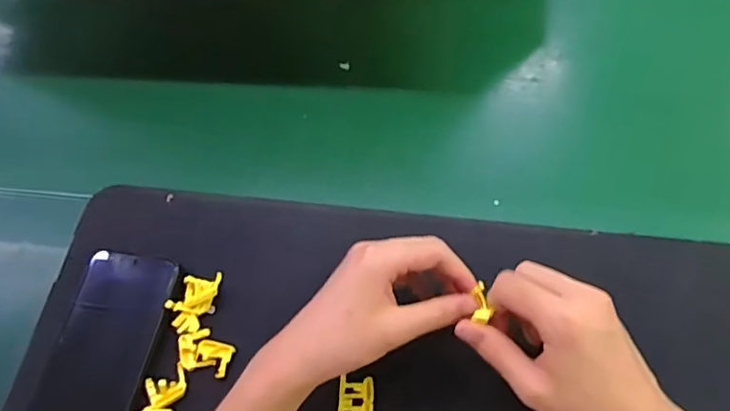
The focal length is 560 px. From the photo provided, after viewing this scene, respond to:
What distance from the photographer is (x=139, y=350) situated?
0.446 meters

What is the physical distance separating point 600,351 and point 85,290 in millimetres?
400

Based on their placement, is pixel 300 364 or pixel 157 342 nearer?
pixel 300 364

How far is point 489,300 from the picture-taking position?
365 mm

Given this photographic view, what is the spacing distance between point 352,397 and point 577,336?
177mm

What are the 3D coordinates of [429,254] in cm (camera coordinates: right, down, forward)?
(4.4, 3.3, 36.9)

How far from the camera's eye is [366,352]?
1.192 feet

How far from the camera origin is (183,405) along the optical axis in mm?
434

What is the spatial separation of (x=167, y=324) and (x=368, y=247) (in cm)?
19.2

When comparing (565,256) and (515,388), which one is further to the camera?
(565,256)

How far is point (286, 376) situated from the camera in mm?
354

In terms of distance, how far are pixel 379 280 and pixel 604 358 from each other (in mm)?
149

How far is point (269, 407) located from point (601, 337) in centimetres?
21.1

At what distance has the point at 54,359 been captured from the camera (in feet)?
1.477

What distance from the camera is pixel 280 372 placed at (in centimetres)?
35.6

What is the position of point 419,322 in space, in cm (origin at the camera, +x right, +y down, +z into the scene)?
(3.7, 7.9, 36.9)

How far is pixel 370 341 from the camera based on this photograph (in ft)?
1.192

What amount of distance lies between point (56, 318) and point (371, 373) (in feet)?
0.846

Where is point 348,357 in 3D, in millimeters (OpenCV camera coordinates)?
(-10, 99, 361)

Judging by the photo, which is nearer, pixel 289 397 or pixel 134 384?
pixel 289 397

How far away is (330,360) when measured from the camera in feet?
1.176
